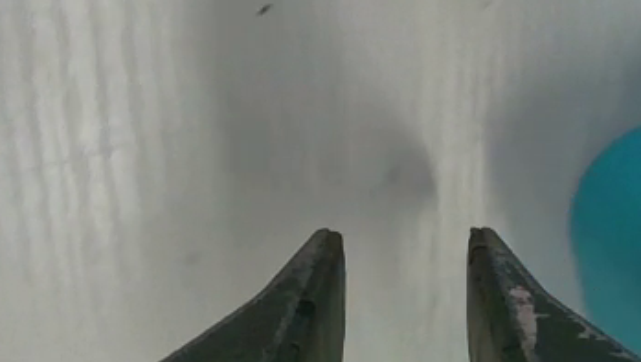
If I'm looking through this camera, how far away is the spot at [213, 342], in cm? Return JSON. -> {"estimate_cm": 9.5}
I'd like the distance from the camera to the spot at [85, 146]. (in cm) Return JSON. -> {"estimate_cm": 15.5}
Depth of the spot at [370, 232] from the viewer, in cm? Return JSON. -> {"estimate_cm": 16.6}
Which is closest to the camera between the spot at [392, 342] and the spot at [478, 304]? Return JSON. -> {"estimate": "spot at [478, 304]"}
The spot at [118, 179] — depth, in cm? Return JSON. -> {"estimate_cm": 15.7}
Is the spot at [116, 188] in excess of 30 centimetres from the lens? Return JSON. -> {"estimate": false}
